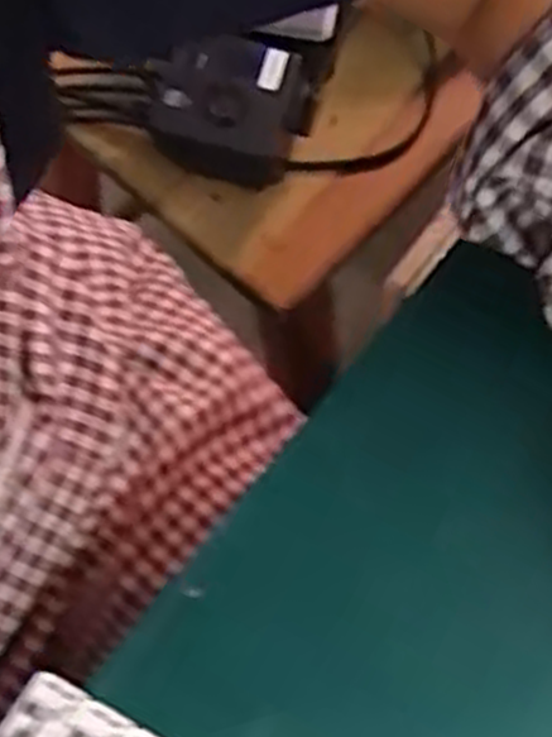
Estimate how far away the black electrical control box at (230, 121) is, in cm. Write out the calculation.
Edge pixels: (144, 110), (313, 109)
True size: about 10.6 cm
Apparent size = sqrt((313 - 144)^2 + (110 - 109)^2) = 169 px
Focal length: about 1010 px
Distance = focal length * true size / apparent size = 1010 * 10.6 / 169 = 63.3 cm
